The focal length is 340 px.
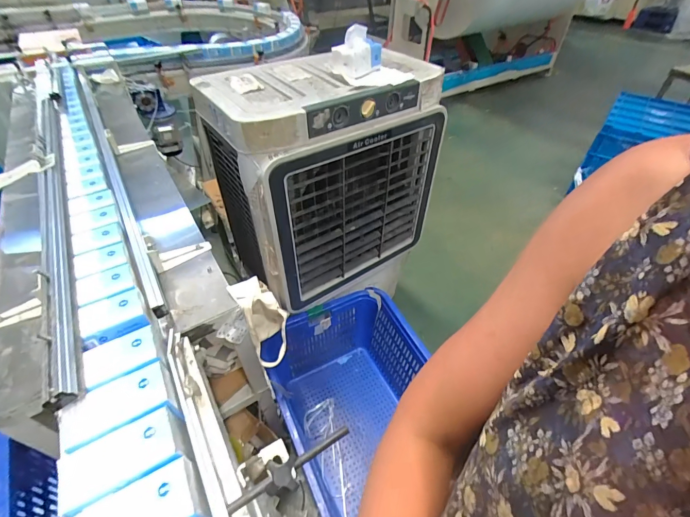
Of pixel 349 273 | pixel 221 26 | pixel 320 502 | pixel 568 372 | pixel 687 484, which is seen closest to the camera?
pixel 687 484

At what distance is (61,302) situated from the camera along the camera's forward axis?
48.9 cm

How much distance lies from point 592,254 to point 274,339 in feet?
3.16

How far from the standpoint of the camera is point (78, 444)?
0.41 m

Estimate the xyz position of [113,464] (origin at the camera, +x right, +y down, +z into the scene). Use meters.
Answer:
(-0.267, 0.237, 0.387)

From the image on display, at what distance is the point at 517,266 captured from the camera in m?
0.27

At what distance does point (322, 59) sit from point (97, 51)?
0.92 meters

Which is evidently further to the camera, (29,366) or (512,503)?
(29,366)

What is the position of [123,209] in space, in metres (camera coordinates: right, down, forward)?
(-0.475, -0.105, 0.722)

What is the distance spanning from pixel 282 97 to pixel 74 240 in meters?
0.55

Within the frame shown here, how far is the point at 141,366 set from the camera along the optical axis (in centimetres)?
46.7

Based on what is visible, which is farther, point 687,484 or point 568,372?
point 568,372

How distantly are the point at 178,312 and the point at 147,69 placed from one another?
127.0 centimetres

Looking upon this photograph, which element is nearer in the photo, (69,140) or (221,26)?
(69,140)

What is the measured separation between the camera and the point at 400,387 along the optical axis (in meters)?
1.35

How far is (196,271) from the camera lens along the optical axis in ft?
2.31

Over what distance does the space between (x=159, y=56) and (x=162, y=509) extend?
5.229 feet

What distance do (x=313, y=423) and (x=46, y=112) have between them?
51.53 inches

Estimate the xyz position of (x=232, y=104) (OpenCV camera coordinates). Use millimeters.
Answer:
(-258, -355, 771)

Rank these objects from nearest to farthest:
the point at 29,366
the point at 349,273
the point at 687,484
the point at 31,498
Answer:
the point at 687,484, the point at 29,366, the point at 31,498, the point at 349,273

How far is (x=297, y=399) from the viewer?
4.568 ft

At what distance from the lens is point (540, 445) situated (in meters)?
0.19

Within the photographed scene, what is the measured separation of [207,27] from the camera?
212.3 cm
